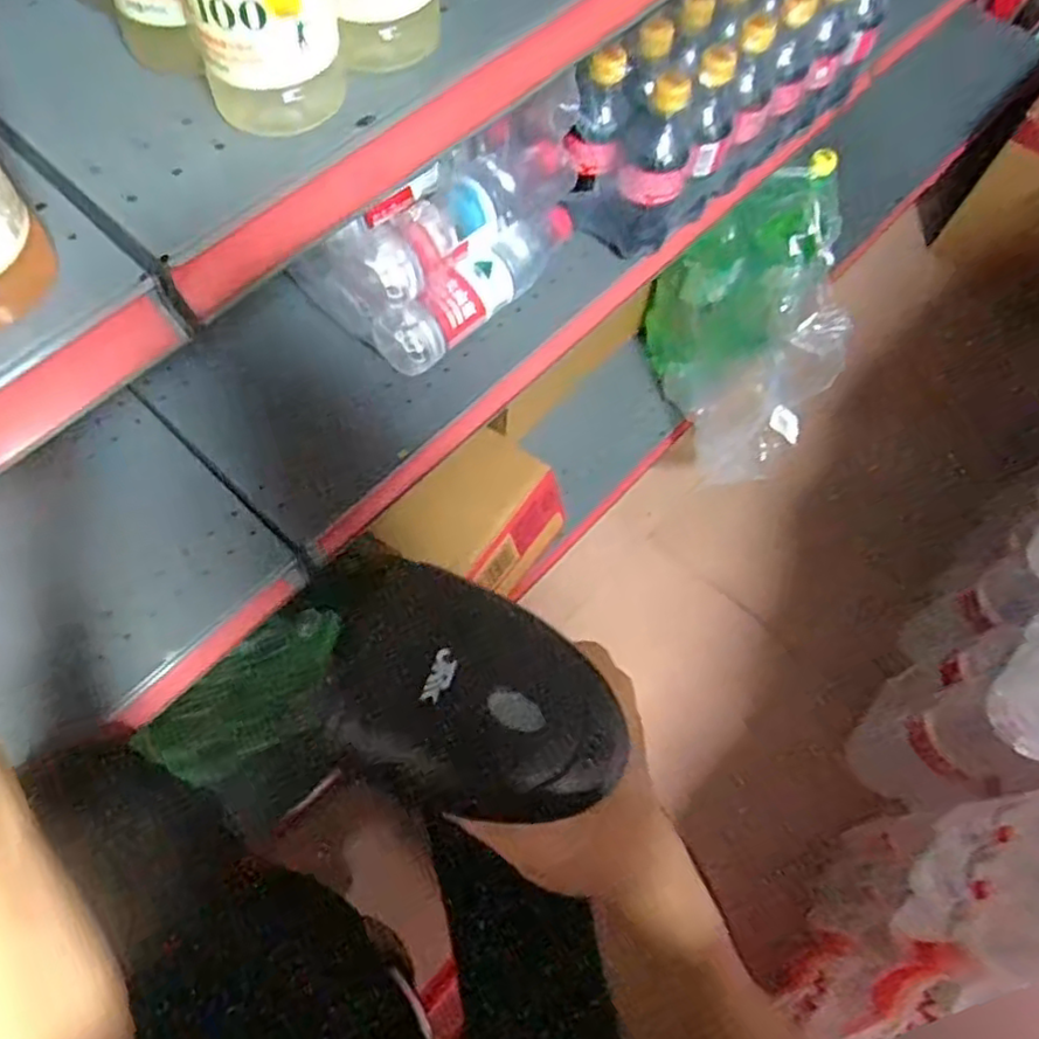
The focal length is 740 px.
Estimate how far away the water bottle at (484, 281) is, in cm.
68.4
